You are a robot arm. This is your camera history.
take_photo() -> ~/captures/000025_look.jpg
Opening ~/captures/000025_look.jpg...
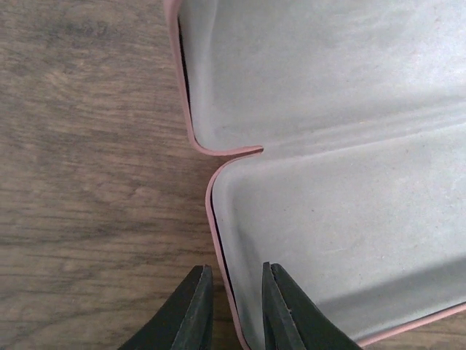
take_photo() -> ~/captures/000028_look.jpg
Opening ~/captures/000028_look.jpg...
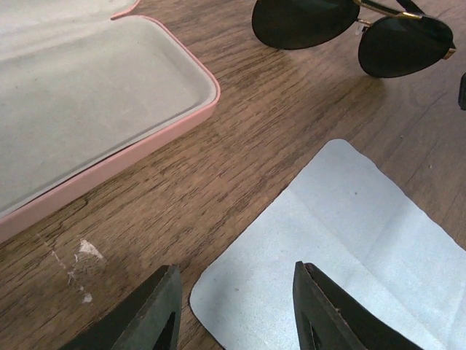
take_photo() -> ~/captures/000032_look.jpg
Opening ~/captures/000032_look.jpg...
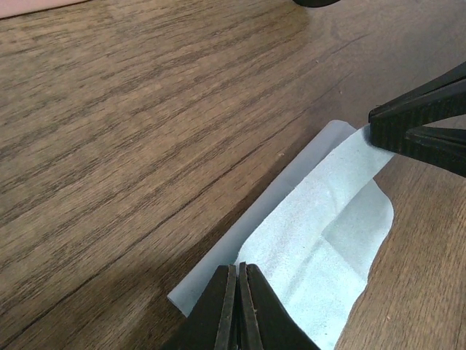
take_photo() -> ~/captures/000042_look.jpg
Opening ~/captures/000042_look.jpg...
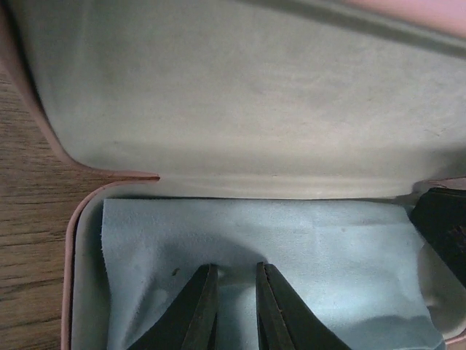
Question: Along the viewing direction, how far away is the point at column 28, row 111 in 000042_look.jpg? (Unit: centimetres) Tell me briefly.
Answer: Around 9.1 centimeters.

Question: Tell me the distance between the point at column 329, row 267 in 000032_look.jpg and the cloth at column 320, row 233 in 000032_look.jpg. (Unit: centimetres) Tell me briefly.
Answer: 1.7 centimeters

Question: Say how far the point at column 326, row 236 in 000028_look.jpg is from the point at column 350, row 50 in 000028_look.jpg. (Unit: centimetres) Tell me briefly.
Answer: ~16.2 centimeters

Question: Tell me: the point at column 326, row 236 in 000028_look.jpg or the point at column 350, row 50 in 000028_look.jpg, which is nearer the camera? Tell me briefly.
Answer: The point at column 326, row 236 in 000028_look.jpg is nearer the lens.

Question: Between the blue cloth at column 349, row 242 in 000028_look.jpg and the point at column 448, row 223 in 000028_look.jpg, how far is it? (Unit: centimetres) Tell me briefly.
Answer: I'd say 7.8 centimeters.

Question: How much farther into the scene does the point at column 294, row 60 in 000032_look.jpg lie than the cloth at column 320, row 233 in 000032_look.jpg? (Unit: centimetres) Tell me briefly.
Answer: Close to 4.7 centimeters.

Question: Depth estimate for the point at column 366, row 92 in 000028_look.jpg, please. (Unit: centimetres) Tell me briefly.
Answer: The depth is 20.9 centimeters.

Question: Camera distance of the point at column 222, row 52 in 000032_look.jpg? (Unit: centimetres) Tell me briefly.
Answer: Around 16.5 centimeters.

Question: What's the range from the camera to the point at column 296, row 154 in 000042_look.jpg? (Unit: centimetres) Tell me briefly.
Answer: It's about 9.4 centimeters away.

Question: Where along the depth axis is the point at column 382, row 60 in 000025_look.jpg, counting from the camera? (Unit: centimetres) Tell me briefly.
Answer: About 13.9 centimeters.

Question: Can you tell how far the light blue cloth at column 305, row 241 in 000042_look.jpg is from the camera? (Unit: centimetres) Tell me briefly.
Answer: Looks like 10.5 centimeters.

